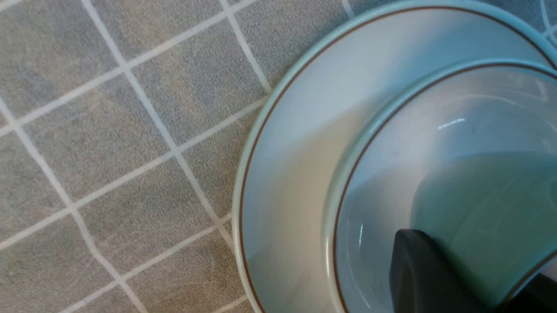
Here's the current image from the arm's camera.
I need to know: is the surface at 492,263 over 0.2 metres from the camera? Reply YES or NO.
NO

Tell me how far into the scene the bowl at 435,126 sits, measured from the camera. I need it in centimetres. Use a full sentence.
The depth of the bowl at 435,126 is 17.0 centimetres.

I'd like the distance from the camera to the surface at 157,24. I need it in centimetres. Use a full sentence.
The z-distance from the camera to the surface at 157,24 is 15.0 centimetres.

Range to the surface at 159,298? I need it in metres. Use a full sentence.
The surface at 159,298 appears at a camera distance of 0.170 metres.

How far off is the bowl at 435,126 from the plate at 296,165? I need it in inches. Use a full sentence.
Between the plate at 296,165 and the bowl at 435,126, the distance is 2.5 inches.

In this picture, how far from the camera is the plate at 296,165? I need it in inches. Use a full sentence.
Along the camera's viewing axis, the plate at 296,165 is 6.4 inches out.

